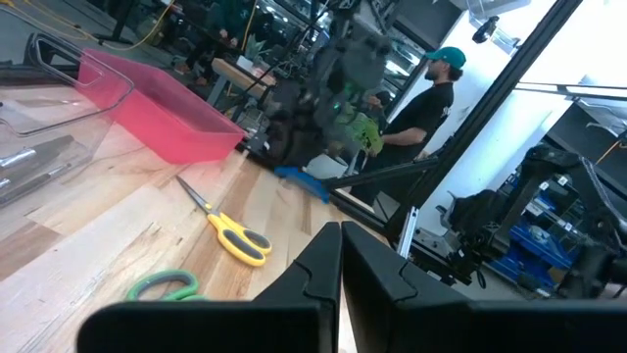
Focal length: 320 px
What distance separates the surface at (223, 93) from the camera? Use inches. 85.2 in.
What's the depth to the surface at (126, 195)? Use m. 0.382 m.
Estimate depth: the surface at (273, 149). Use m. 0.731 m.
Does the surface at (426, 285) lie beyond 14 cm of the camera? No.
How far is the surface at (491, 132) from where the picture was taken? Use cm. 355.0 cm.
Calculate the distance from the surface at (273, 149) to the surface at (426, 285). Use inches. 27.0 in.
